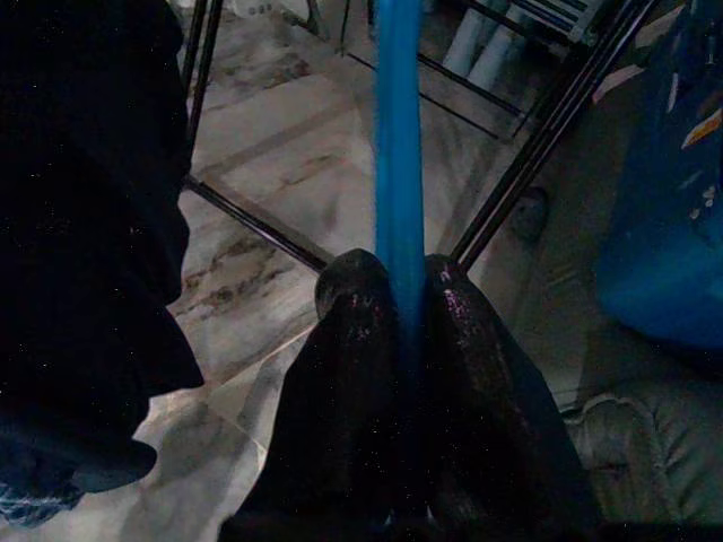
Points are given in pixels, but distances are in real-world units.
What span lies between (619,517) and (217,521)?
0.513 meters

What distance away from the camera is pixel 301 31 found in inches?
45.89

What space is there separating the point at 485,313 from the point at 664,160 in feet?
1.584

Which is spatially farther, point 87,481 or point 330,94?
point 330,94

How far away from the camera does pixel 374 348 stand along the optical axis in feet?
0.209

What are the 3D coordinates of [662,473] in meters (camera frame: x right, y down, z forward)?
(0.203, 0.142, 0.311)

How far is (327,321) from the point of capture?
72mm

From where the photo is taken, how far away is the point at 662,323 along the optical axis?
1.305ft

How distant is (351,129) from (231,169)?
0.290m

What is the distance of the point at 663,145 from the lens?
47.0 cm

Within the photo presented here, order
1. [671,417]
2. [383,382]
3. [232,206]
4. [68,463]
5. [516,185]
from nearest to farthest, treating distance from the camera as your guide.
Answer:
[383,382] < [68,463] < [671,417] < [516,185] < [232,206]

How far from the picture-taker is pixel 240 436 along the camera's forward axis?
0.686 metres

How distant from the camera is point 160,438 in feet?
2.197

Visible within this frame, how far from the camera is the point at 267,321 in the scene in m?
0.776

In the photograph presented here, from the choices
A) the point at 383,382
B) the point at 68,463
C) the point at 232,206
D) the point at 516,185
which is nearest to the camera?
the point at 383,382

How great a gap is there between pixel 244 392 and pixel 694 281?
599mm

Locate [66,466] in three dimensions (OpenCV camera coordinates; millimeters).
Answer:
(-156, 105, 237)

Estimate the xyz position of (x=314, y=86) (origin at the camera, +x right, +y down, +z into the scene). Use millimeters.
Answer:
(-116, -423, 1074)

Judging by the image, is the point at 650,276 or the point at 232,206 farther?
the point at 232,206

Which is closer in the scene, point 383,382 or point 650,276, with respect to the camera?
point 383,382

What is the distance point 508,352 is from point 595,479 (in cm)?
40.7

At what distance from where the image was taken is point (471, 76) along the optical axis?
3.600 feet

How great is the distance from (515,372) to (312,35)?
4.162 feet
